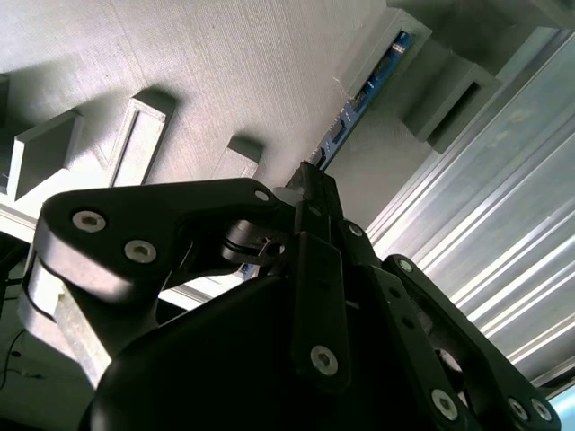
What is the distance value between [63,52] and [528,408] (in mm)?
210

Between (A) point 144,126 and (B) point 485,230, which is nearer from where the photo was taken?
(A) point 144,126

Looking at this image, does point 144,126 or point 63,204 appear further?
point 144,126

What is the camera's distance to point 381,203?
0.640ft

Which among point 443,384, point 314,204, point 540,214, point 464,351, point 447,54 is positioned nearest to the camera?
point 443,384

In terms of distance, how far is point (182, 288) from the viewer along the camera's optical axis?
243mm

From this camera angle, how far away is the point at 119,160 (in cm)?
17.3

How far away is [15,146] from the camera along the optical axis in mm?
141

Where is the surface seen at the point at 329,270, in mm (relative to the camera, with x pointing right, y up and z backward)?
(11, -15, -93)

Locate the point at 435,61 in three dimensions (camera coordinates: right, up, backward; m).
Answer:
(0.065, 0.066, -0.155)

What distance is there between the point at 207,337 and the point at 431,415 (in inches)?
1.69

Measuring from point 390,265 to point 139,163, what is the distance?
0.420ft

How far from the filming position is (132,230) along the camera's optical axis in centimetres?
7.9

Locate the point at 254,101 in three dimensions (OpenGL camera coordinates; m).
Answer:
(-0.015, 0.052, -0.167)

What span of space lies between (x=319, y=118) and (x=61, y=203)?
12.2cm

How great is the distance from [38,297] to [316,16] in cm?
14.0

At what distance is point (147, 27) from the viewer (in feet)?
0.49

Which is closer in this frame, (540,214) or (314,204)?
(314,204)

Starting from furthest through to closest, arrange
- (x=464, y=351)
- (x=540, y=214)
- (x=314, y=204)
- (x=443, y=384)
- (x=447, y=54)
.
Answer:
(x=540, y=214), (x=447, y=54), (x=314, y=204), (x=464, y=351), (x=443, y=384)

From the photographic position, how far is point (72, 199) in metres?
0.08

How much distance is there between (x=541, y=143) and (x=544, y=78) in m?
0.03

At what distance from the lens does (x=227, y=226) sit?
0.11 metres

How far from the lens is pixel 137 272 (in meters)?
0.07
